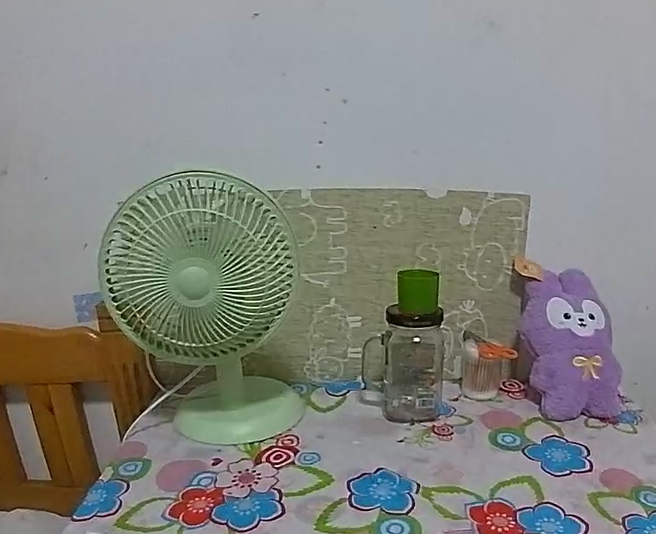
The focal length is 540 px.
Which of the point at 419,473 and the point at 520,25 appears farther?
the point at 520,25

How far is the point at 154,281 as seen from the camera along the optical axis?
54.8 centimetres

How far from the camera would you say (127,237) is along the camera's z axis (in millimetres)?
545

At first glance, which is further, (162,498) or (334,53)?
(334,53)

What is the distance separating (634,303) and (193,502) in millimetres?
724

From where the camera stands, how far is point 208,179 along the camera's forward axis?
0.543 meters

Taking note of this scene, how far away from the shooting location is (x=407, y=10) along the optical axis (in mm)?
717

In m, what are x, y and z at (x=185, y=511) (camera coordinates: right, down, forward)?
(-0.147, 0.240, 0.494)

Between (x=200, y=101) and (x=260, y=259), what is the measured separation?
317 mm

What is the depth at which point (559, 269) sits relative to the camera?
2.565 ft

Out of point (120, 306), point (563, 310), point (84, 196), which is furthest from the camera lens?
point (84, 196)

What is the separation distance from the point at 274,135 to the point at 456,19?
12.24 inches

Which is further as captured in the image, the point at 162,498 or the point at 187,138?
the point at 187,138

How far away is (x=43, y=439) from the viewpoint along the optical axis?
31.76 inches

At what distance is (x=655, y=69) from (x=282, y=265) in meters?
0.667

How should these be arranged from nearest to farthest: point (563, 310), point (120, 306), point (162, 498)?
point (162, 498), point (120, 306), point (563, 310)

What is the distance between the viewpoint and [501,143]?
29.55 inches

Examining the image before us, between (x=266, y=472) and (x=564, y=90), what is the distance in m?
0.672

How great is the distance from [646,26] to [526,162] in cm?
32.9

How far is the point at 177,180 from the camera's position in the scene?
0.540 metres

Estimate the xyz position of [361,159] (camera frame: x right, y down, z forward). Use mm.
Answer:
(46, -153, 759)

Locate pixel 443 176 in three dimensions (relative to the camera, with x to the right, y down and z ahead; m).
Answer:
(0.162, -0.133, 0.762)

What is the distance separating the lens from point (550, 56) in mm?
723
